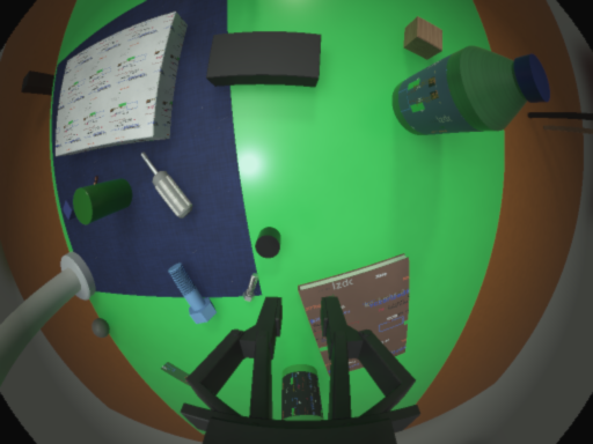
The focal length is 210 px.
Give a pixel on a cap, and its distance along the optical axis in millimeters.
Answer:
(268, 243), 199 millimeters

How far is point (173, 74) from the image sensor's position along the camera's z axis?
0.519ft

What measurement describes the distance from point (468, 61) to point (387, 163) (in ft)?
0.45

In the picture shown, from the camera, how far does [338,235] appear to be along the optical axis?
227 millimetres

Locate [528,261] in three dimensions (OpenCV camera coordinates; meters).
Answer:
(2.264, 0.390, 1.145)

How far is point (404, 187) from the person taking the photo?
214 millimetres

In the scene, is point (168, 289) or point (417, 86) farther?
point (168, 289)

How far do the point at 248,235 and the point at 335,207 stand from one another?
0.10 m

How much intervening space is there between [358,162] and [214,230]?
0.17 metres

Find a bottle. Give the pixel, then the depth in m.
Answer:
(469,93), 0.085 m

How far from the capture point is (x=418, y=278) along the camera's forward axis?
25.1cm

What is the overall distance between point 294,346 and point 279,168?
0.25 m

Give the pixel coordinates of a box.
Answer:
(264, 58)

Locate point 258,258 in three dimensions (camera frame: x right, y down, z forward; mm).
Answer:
(-42, 41, 232)

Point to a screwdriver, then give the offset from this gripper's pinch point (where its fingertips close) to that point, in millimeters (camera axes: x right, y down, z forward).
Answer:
[169,191], offset (-130, -91, 40)

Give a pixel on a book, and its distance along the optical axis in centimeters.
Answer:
(365, 303), 24.3 centimeters

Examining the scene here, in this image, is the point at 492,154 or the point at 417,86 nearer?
the point at 417,86

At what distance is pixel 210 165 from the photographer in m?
0.20

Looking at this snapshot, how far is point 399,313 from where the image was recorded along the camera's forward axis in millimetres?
253

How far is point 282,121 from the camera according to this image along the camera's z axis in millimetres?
190

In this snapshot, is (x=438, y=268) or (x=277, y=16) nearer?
(x=277, y=16)

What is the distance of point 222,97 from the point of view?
0.585 feet

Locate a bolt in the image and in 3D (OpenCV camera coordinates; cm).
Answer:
(250, 293), at (-5.3, 8.2, 23.3)
